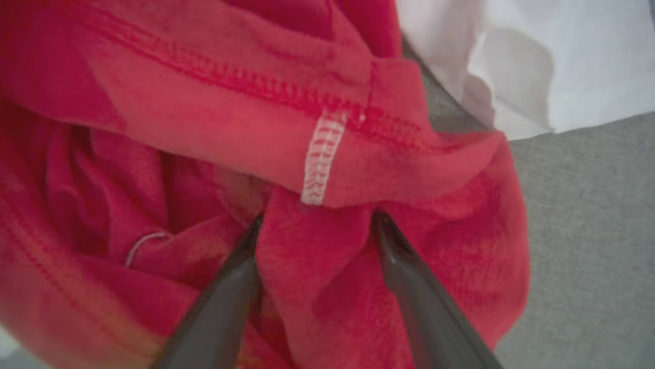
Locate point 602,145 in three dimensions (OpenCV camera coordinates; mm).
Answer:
(129, -14, 111)

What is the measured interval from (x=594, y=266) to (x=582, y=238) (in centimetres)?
1.6

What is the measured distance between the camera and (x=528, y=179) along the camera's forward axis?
0.109 metres

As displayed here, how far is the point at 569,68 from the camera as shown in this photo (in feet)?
0.318

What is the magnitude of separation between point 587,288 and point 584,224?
3.1 centimetres

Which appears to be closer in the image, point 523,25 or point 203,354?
point 203,354

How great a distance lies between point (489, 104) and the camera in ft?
0.334

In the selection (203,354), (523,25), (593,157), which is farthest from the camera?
(593,157)

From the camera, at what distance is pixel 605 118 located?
0.349ft

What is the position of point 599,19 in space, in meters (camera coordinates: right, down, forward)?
(0.110, -0.063, 0.093)

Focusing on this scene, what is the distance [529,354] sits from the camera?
0.112m

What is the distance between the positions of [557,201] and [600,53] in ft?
0.211

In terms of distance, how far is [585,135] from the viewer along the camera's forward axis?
0.110 meters

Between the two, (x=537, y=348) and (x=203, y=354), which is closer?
(x=203, y=354)

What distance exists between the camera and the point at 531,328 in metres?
0.111

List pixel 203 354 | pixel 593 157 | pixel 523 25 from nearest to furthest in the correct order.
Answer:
pixel 203 354 < pixel 523 25 < pixel 593 157

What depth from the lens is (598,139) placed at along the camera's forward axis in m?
0.111

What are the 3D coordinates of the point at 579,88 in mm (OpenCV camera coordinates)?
(106, -37, 101)

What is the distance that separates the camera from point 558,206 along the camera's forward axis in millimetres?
109

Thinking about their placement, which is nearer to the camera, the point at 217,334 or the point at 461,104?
the point at 217,334

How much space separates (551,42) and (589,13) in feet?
0.071

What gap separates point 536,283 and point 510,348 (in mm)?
32
